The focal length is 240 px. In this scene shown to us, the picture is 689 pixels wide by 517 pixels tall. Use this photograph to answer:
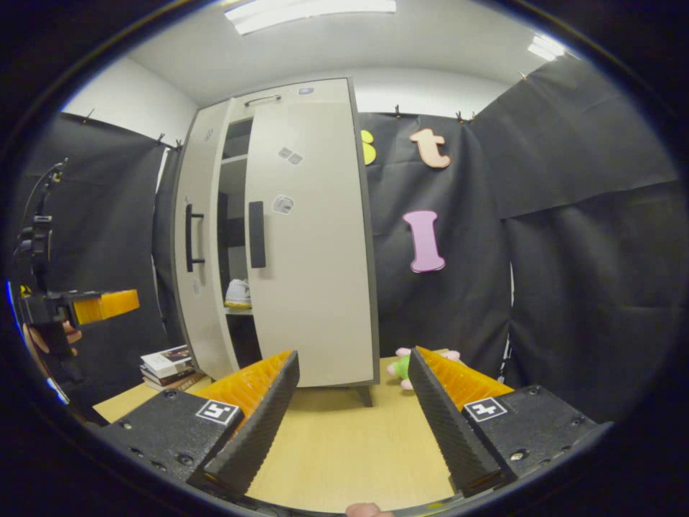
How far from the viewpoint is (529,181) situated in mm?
703

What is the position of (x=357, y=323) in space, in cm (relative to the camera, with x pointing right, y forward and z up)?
(2.7, 48.1, -16.0)

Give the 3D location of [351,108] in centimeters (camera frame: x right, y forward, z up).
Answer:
(1.7, 48.8, 45.4)

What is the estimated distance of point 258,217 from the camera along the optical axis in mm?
440

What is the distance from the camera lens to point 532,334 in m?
0.765

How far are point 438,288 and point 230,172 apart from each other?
0.988 m

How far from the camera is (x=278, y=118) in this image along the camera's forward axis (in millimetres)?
472

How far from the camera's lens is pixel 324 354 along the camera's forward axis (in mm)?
470

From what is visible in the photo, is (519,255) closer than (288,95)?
No

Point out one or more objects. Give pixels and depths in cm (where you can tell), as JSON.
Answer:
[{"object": "tall shoe cabinet", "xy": [309, 237], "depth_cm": 46.9}, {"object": "light wooden tabletop", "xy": [345, 445]}, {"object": "black cloth booth walls", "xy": [589, 272]}]

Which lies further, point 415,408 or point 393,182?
point 393,182

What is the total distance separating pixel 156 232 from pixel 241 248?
423 mm

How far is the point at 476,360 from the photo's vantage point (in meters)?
0.956

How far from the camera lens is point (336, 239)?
18.80 inches

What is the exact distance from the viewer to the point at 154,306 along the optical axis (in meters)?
0.669

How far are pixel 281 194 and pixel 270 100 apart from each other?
39.1 centimetres

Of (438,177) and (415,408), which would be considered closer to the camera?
(415,408)

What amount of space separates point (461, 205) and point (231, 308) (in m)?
1.070
